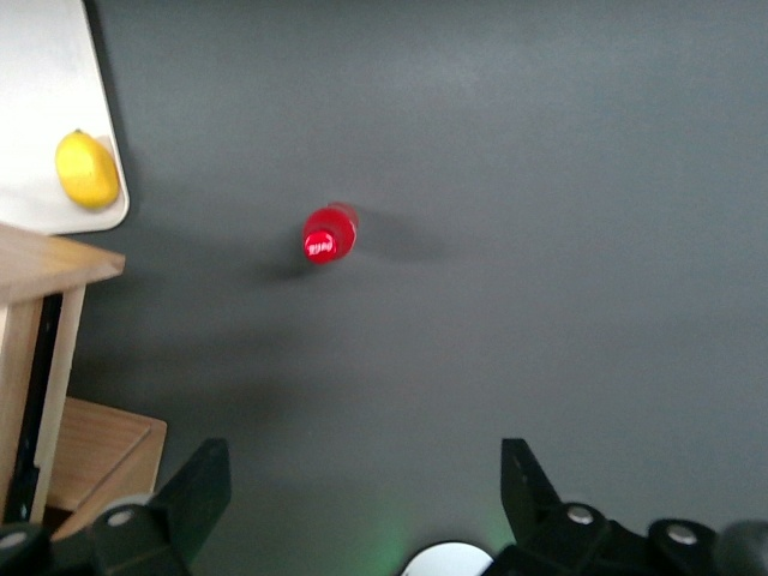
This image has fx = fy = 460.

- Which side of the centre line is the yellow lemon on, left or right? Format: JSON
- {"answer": "left"}
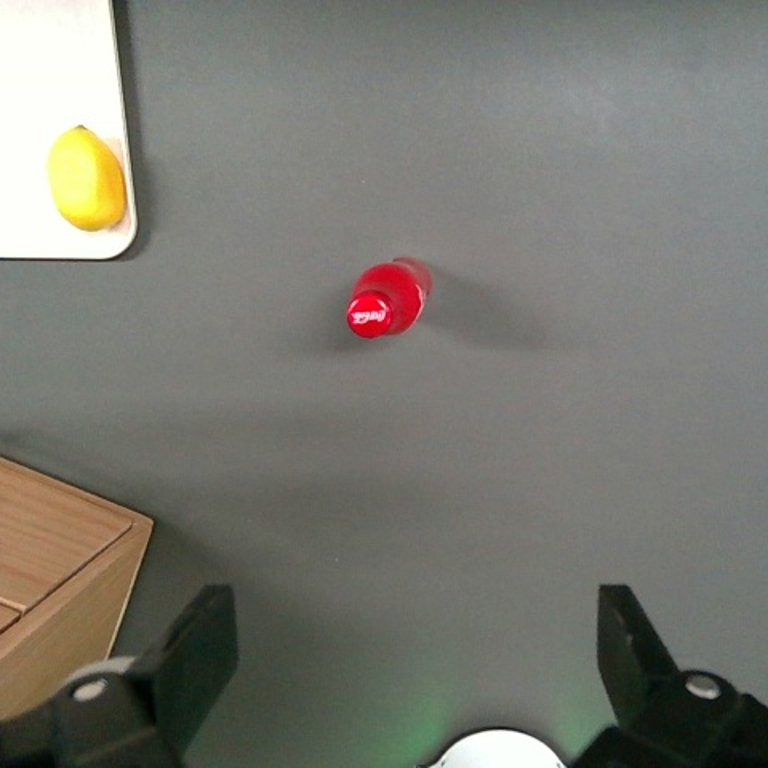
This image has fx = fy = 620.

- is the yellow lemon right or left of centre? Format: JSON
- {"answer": "left"}
